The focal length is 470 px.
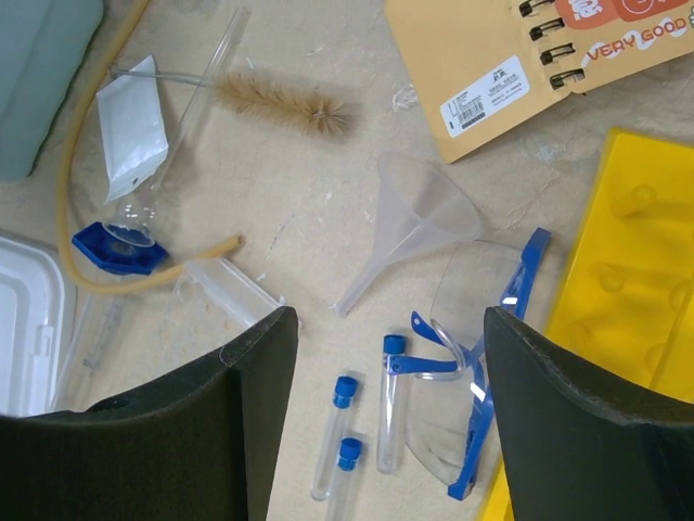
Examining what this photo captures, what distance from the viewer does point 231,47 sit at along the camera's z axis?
0.322 m

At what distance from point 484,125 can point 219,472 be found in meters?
0.213

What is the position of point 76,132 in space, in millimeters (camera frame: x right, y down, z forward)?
(-208, -98, 385)

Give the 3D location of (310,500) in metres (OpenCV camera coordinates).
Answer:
(-0.024, 0.159, 0.312)

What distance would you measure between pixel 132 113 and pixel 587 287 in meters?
0.320

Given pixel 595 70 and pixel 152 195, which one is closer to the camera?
pixel 595 70

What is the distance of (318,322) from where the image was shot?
0.303m

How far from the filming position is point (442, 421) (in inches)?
10.61

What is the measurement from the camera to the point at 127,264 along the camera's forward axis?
1.079 ft

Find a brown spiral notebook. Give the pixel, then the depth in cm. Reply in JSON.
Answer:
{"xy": [534, 54], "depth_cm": 21.6}

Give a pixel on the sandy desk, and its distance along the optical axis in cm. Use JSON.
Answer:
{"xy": [359, 42], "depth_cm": 28.3}

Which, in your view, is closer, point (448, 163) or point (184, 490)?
point (184, 490)

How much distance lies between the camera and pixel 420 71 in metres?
0.263

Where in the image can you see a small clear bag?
[136, 125]

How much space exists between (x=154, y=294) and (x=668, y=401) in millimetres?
347

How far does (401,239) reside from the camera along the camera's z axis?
10.79 inches

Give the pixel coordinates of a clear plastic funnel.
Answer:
[419, 206]

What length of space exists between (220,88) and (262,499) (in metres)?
0.281

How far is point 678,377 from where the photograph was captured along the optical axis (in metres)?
0.144

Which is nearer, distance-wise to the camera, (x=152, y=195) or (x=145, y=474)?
(x=145, y=474)

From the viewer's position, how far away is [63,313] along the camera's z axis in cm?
39.2
